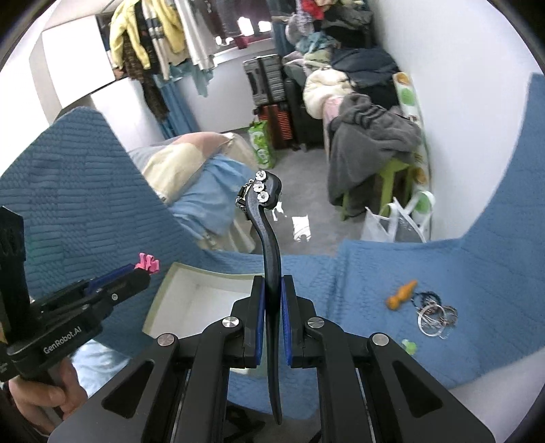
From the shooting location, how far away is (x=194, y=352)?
0.065 metres

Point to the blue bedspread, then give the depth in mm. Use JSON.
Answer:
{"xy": [375, 269], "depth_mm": 417}

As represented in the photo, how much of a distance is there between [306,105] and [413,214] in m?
0.907

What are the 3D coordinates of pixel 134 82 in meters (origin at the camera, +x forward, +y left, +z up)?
(1.565, 1.555, 1.644)

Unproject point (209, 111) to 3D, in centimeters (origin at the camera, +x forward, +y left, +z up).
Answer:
(213.9, 71.7, 136.2)

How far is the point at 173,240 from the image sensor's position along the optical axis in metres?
0.464

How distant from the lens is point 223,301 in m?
0.455

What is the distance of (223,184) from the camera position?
2.309ft

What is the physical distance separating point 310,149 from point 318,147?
0.249 ft

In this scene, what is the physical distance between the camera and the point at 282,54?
138.5 cm

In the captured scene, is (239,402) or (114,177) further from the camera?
(114,177)

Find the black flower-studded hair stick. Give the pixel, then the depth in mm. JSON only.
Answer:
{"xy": [271, 245], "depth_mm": 121}

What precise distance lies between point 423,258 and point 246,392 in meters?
0.487

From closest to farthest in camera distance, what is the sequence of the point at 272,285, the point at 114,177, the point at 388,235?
the point at 272,285
the point at 114,177
the point at 388,235

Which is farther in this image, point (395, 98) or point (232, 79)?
point (232, 79)

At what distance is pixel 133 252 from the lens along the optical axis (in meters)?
0.356

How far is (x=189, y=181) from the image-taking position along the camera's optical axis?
1.850 ft

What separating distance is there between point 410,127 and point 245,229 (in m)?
0.792

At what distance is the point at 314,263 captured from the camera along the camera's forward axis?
46.8 cm
